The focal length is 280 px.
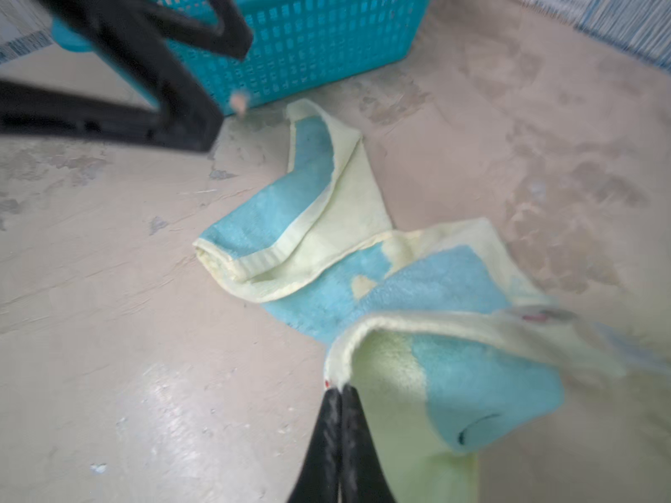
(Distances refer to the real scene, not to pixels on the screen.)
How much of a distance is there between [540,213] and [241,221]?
0.825 feet

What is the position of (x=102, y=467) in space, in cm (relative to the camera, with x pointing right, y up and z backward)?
(-14.5, -12.7, -18.1)

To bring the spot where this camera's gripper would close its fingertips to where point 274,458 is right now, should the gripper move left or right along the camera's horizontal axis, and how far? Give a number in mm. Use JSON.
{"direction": "left", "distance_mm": 38}

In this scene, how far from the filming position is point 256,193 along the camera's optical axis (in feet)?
0.874

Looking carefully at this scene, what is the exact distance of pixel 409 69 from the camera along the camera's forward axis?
33.3 cm

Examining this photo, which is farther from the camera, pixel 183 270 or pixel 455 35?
pixel 455 35

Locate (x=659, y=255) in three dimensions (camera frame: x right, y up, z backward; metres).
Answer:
(0.254, -0.003, -0.218)

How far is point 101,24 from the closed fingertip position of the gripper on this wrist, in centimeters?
11.6

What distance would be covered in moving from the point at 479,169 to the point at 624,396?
0.615 ft

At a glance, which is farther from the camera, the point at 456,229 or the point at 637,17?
the point at 637,17

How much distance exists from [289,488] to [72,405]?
0.158m

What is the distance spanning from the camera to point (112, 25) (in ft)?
0.212

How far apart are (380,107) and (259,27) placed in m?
0.136

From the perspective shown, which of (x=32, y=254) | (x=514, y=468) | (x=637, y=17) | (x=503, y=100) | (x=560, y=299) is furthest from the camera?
(x=637, y=17)

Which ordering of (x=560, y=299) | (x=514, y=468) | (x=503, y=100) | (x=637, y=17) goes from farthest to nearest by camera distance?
(x=637, y=17), (x=503, y=100), (x=560, y=299), (x=514, y=468)

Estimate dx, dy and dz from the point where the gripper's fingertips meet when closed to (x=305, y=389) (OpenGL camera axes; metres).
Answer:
(-0.021, -0.038, -0.098)

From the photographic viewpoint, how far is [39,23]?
43.3cm

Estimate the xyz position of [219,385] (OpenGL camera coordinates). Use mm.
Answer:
(-80, -86, -198)

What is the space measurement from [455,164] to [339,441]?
0.844ft

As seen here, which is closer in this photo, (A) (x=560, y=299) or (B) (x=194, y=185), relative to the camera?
(A) (x=560, y=299)

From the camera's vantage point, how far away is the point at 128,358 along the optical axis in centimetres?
20.9

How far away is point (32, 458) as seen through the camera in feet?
0.608

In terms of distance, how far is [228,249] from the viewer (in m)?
0.212

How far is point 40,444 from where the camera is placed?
0.618ft

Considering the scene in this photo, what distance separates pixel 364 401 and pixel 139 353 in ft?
0.580

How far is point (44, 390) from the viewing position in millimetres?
203

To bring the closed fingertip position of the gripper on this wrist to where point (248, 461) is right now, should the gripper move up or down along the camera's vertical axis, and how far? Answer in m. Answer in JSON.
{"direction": "down", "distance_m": 0.072}
